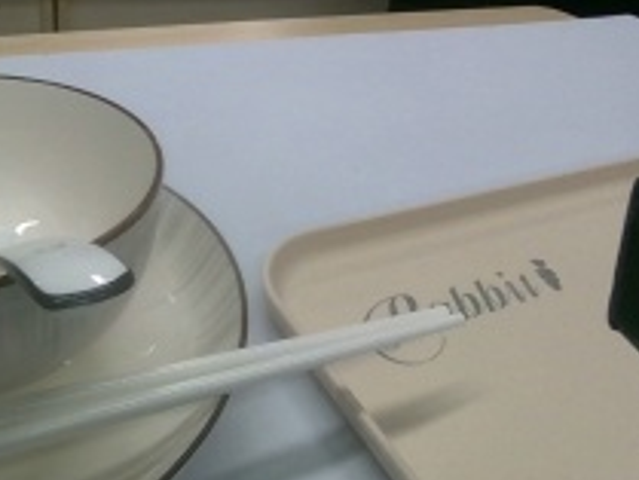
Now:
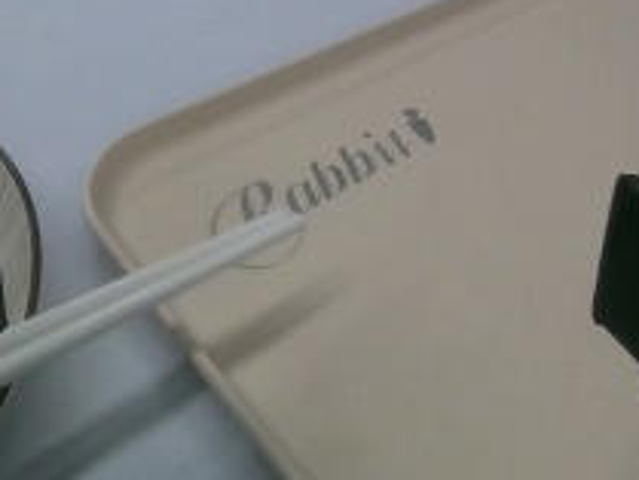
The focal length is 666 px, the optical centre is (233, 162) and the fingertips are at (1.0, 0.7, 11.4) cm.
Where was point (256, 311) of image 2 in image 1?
[403, 398]
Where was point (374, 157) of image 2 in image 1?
[506, 293]
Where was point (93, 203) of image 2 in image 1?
[271, 281]
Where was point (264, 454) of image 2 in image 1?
out of view
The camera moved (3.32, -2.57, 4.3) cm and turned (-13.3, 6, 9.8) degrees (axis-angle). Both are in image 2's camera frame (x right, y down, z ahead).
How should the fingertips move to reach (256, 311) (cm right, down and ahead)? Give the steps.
Same point in image 1: (403, 398)
Lens distortion: small
Without the rotation = (403, 398) rotated by (13.3, -6, -9.8) degrees = (346, 208)
Shift in y = 208 - 311 = -103 px
Pixels from centre = 208 - 162 = 46 px
Depth = (focal length · move down - pixels from centre · move ahead) / shift = (666 · (-2.57) - 46 · 4.3) / (-103) = (-1711.62 - 197.8) / (-103) = -1909.42 / (-103) = 18.5 cm
Right of the camera = (x - centre x) · depth / focal length = (256 - 233) · 18.5 / 666 = 0.6 cm
Down from the camera = (y - centre y) · depth / focal length = (311 - 162) · 18.5 / 666 = 4.1 cm
Offset = (right, down, depth) - fingertips = (0.6, 4.1, 18.5) - (1.0, 0.7, 11.4) = (-0.4, 3.4, 7.1) cm
Between the fingers? no
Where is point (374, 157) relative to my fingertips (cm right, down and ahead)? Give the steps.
Same point in image 1: (506, 293)
Lens distortion: small
Without the rotation = (506, 293) rotated by (13.3, -6, -9.8) degrees = (430, 95)
Shift in y = 95 - 157 = -62 px
Pixels from centre = 95 - 162 = -67 px
Depth = (focal length · move down - pixels from centre · move ahead) / shift = (666 · (-2.57) - (-67) · 4.3) / (-62) = (-1711.62 - (-288.1)) / (-62) = -1423.52 / (-62) = 23.0 cm
Right of the camera = (x - centre x) · depth / focal length = (374 - 233) · 23.0 / 666 = 4.9 cm
Down from the camera = (y - centre y) · depth / focal length = (157 - 162) · 23.0 / 666 = -0.2 cm
Offset = (right, down, depth) - fingertips = (4.9, -0.2, 23.0) - (1.0, 0.7, 11.4) = (3.9, -0.9, 11.6) cm
Between the fingers? no
